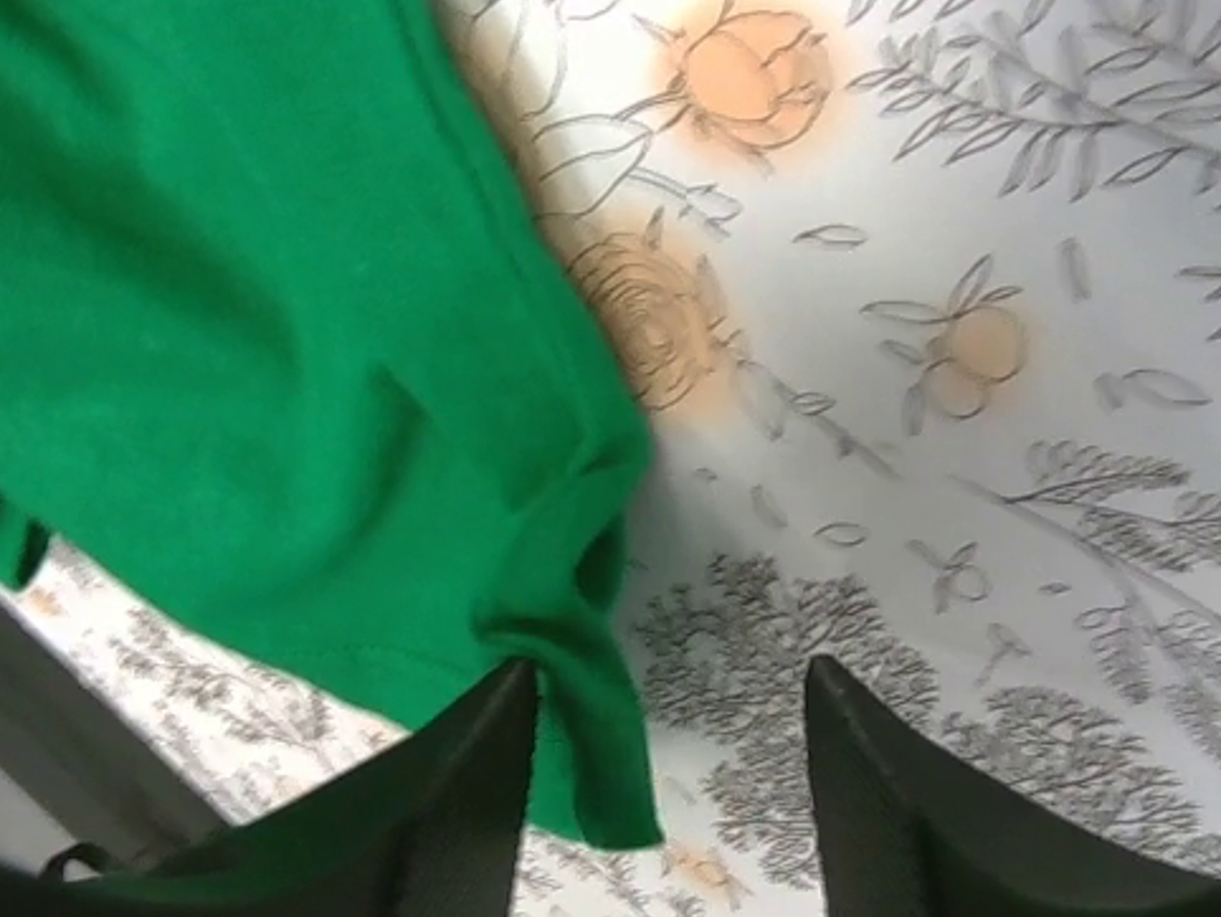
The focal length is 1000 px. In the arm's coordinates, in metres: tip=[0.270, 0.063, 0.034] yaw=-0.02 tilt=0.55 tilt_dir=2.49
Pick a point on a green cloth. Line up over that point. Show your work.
Green cloth: pixel (234, 322)
Spot straight below the gripper: (734, 592)
Offset right in the image ≈ -0.090 m
Offset up in the image ≈ 0.037 m
Image right, in the arm's axes = (cos(yaw), sin(yaw)) = (cos(-0.02), sin(-0.02)) = (1.000, -0.020)
Image up, in the arm's axes = (-sin(yaw), cos(yaw)) = (0.020, 1.000)
Move = offset right * image right + offset up * image up = -0.090 * (1.000, -0.020) + 0.037 * (0.020, 1.000) = (-0.089, 0.039) m
New position = tip + move = (0.270, 0.063) + (-0.089, 0.039) = (0.181, 0.102) m
Distance to move = sqrt((-0.089)^2 + 0.039^2) = 0.097 m
Lined up to begin with (within 0.02 m)? 0.097 >= 0.02, so no
